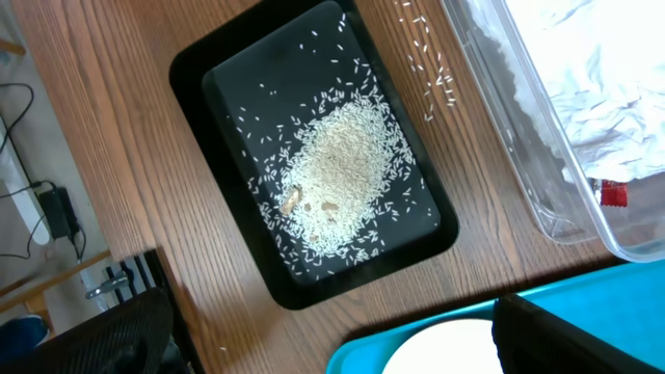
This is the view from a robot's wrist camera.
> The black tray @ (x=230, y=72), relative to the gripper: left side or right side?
left
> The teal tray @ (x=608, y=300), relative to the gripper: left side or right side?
right
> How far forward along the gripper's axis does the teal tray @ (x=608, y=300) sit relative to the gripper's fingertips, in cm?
16.0 cm
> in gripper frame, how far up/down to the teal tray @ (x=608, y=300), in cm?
down 15.5 cm
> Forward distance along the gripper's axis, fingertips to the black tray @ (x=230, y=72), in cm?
29.7 cm
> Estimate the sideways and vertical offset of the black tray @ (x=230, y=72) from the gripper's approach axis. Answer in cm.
left 10.8 cm, up 2.7 cm
